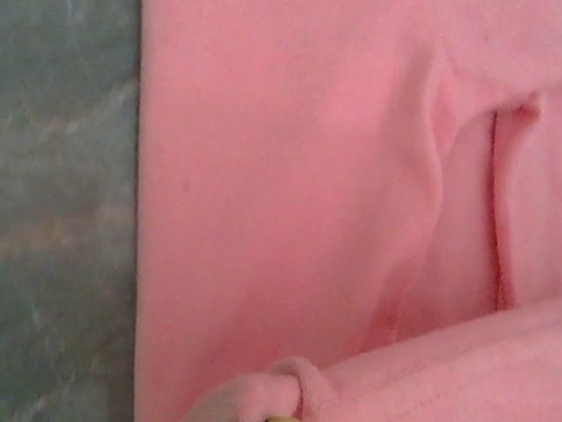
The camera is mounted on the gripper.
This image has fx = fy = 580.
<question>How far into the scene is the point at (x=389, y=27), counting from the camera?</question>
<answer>About 19.5 centimeters.</answer>
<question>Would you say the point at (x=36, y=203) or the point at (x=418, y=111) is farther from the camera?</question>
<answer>The point at (x=418, y=111).</answer>
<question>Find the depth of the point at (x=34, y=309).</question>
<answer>About 16.6 centimeters.</answer>
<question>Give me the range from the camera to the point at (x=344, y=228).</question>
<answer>About 19.1 centimeters.</answer>
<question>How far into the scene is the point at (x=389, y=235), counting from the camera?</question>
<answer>About 19.5 centimeters.</answer>
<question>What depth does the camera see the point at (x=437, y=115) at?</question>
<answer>About 20.3 centimeters.</answer>
